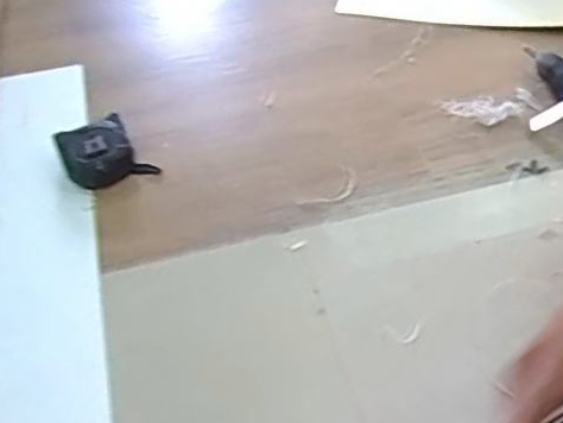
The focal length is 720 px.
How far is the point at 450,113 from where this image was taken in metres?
0.90

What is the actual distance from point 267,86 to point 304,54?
9.4 cm

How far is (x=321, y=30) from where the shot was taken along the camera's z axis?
105.4cm

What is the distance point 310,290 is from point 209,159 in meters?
0.23

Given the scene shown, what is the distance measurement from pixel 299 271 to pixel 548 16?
0.61m

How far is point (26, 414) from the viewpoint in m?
0.66

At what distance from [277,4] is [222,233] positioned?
474 millimetres

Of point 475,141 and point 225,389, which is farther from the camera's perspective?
point 475,141

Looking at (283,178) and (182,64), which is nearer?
(283,178)

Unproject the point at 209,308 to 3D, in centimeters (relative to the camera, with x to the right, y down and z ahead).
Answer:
(-7.3, 9.9, 74.2)

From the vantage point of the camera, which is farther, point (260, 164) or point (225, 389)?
point (260, 164)

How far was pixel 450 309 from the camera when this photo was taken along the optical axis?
718 mm

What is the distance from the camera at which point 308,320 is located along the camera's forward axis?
0.73 metres

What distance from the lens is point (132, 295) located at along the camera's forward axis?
2.445ft

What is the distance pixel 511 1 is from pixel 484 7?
0.134 feet

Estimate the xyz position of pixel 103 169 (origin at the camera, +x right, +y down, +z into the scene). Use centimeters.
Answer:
(-20.4, -4.9, 83.8)

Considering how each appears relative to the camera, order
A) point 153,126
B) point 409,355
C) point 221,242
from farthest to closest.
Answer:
point 153,126, point 221,242, point 409,355

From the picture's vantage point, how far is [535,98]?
91.5 cm

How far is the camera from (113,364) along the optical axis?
0.69m

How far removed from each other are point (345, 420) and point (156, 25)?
2.182ft

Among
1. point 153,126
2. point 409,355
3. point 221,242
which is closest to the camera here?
point 409,355

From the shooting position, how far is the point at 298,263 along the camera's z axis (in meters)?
0.77

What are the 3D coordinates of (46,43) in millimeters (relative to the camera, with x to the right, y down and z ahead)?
(-335, -240, 1041)
